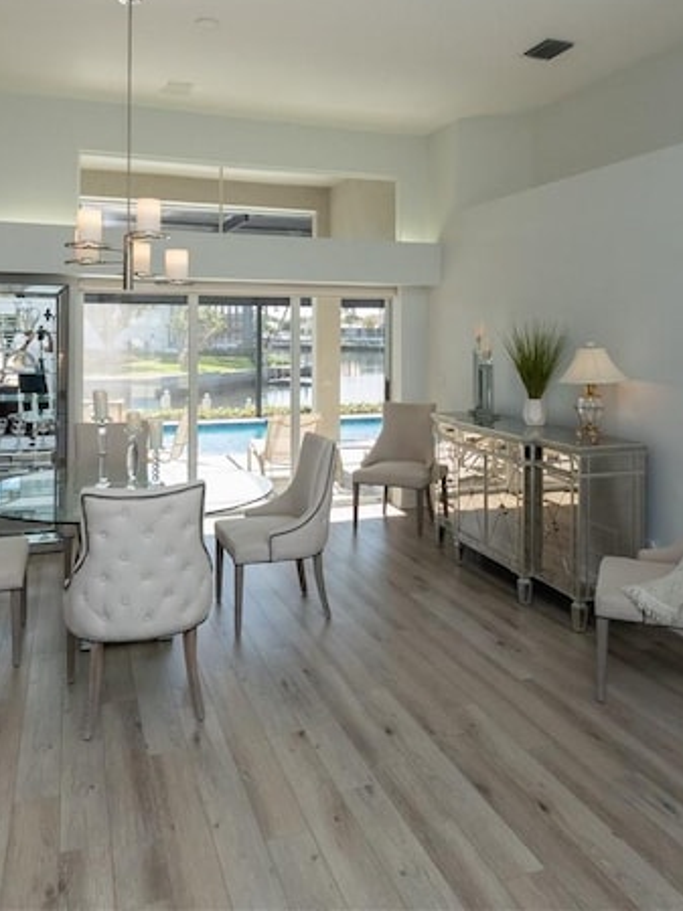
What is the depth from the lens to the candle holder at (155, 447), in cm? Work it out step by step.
Edges: (154, 418), (156, 485)
Actual size across the line of sight ~ 39.5 cm
Size in pixels = sqrt((156 - 154)**2 + (485 - 418)**2) = 67 px
Focal length ~ 840 px
Distance = focal length * actual size / size in pixels = 840 * 39.5 / 67 = 495.2 cm
